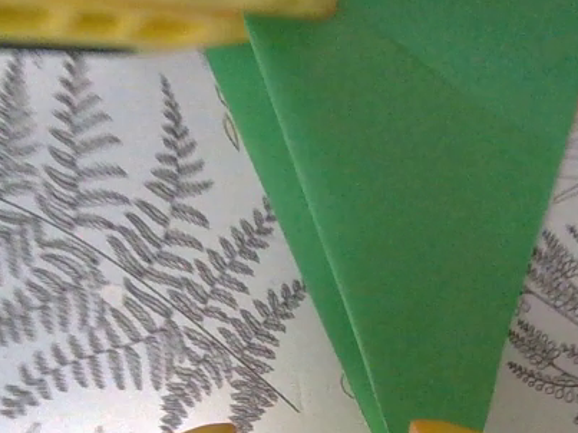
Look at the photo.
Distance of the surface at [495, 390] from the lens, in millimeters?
Its depth is about 126mm.
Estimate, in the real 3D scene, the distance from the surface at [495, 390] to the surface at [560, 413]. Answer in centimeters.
I get 1.5cm.
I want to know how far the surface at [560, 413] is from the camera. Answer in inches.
4.8in.
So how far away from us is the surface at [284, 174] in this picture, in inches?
I'd say 5.6in.
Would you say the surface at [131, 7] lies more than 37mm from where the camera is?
yes
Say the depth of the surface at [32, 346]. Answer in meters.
Maybe 0.151m.
